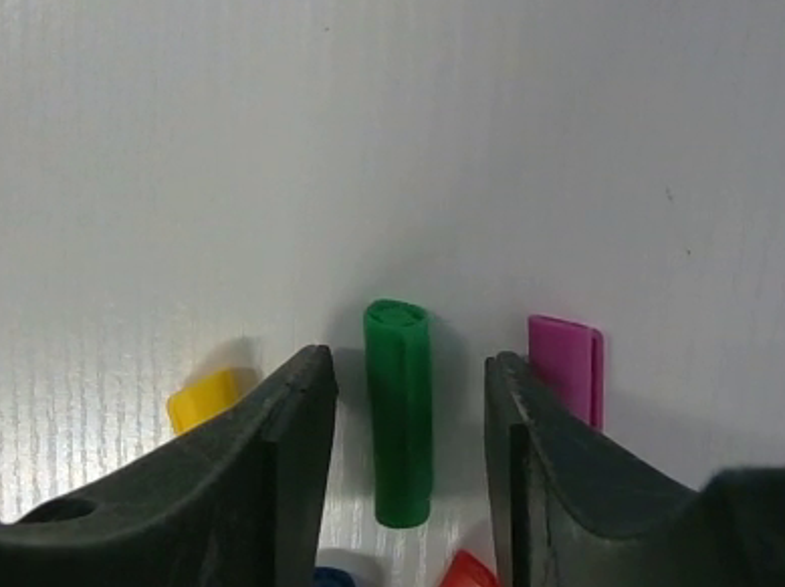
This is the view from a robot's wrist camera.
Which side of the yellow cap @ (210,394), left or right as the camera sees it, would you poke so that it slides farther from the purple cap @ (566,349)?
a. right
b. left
a.

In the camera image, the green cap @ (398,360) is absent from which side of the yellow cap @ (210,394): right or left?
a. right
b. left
b.

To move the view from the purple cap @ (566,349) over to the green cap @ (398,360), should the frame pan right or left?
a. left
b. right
a.

